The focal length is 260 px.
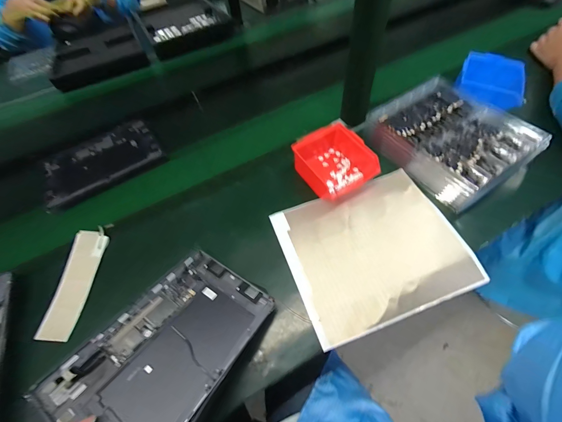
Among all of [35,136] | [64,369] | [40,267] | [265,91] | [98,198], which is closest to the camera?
[64,369]

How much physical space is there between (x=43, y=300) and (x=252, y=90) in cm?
91.9

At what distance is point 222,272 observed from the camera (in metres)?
0.423

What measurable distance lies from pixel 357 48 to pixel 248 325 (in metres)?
0.515

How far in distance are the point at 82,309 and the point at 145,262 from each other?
0.116m

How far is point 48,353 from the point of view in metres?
0.398

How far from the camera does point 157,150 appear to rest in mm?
598

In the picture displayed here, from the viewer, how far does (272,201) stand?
0.578 meters

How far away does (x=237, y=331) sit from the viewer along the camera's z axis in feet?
1.174

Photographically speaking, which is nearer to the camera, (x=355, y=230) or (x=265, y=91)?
(x=355, y=230)

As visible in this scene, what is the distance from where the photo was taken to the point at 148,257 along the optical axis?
0.490m

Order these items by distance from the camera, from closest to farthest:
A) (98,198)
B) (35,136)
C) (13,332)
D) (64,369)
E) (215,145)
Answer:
(64,369) → (13,332) → (98,198) → (215,145) → (35,136)

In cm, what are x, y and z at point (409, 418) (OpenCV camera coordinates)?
(19.2, 31.2, 39.9)

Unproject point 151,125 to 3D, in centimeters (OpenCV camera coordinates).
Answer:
(-33.0, -21.8, 65.2)

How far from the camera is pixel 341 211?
540 millimetres

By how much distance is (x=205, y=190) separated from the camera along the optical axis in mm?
535

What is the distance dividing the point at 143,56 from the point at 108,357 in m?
0.968

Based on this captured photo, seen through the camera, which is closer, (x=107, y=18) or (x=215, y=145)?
(x=215, y=145)

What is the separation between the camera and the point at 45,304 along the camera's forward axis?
431mm

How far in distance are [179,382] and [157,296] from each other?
4.83 inches

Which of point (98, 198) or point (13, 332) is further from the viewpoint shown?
point (98, 198)

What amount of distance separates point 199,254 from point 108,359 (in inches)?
7.09

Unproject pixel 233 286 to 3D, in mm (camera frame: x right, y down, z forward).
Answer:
(-74, 118, 408)
